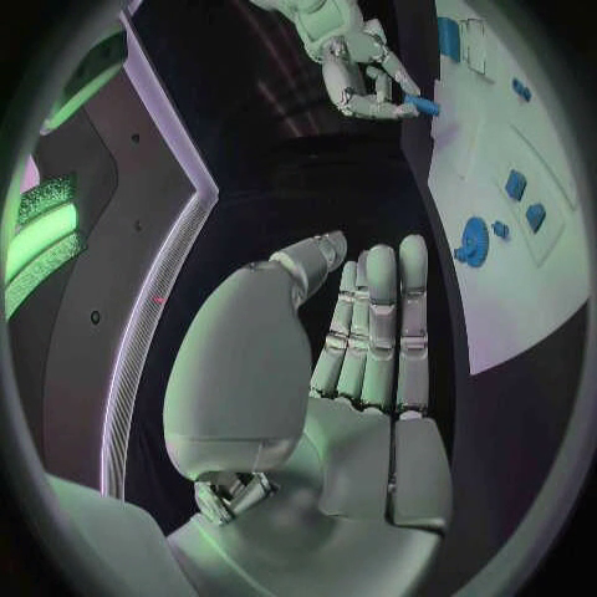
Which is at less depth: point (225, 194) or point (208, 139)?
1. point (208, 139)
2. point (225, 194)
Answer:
1.
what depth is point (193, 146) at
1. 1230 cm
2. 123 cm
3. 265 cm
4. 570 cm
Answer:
2.
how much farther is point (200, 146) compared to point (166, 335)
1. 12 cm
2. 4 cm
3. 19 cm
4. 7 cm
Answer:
3.
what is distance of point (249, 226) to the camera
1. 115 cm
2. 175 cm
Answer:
1.
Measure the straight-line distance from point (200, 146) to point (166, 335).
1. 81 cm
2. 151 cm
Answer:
2.
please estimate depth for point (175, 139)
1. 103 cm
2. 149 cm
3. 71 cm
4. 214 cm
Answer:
1.
